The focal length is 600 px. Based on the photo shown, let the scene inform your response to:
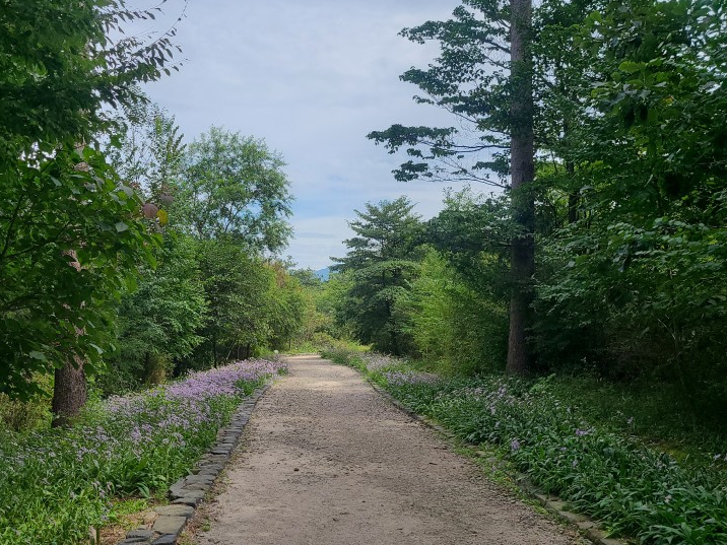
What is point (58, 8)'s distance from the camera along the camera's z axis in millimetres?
3187

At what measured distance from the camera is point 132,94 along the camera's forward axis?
12.3ft

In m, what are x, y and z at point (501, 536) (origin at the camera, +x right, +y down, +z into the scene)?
(1.15, 2.23, 5.06)

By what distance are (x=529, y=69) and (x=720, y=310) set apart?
8.43m

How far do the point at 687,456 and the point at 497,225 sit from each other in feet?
22.7

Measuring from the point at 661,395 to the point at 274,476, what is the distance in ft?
19.9

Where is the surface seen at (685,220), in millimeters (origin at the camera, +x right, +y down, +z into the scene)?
(2521, -403, 4822)

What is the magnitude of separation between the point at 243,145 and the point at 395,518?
2866 cm

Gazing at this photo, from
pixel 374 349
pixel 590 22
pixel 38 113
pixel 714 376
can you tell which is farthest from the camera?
pixel 374 349

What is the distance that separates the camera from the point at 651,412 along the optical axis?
8.85 m

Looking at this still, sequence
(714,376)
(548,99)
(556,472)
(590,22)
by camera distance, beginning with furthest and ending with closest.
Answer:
(548,99), (714,376), (556,472), (590,22)

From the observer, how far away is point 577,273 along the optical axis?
24.2ft

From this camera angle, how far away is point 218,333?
79.7 feet

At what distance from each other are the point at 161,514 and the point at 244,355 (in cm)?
2725

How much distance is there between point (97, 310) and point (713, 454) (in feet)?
21.4

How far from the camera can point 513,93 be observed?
41.3ft

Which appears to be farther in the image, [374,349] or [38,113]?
[374,349]

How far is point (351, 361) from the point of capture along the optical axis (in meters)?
28.8

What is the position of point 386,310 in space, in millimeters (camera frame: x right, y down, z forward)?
(1127, 1919, 30361)

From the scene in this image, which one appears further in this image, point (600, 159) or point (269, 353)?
point (269, 353)

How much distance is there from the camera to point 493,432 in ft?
28.2

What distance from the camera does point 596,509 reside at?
207 inches

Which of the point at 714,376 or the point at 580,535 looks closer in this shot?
the point at 580,535
